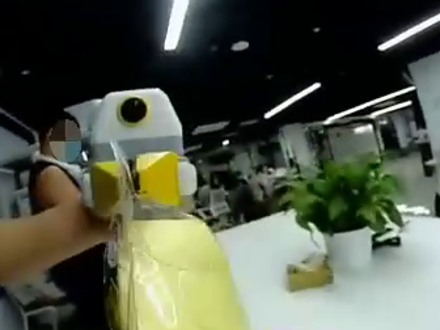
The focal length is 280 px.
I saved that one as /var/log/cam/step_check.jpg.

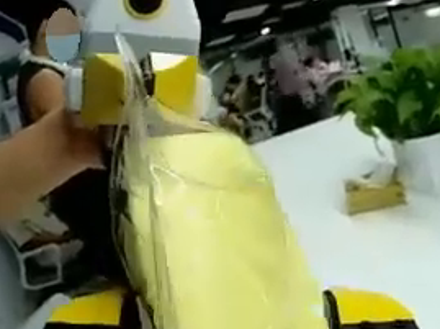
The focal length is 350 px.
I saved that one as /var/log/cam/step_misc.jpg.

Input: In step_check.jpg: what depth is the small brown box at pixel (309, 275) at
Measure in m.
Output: The camera is 0.7 m from the small brown box at pixel (309, 275).
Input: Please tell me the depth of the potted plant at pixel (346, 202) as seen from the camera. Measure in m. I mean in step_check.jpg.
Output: The potted plant at pixel (346, 202) sits about 0.6 m away.
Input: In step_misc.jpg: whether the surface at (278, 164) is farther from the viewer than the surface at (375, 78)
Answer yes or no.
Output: yes
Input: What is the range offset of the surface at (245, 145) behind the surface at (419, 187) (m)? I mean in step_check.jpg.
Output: The surface at (245, 145) is farther by 1.8 m.
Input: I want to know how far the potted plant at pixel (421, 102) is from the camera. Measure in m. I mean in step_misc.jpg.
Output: Depth: 0.6 m.
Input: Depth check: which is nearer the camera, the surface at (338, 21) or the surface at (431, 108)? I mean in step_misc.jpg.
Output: Pretty sure it's the surface at (431, 108).
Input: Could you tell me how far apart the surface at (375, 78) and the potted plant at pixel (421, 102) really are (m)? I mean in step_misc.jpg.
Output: approx 0.1 m
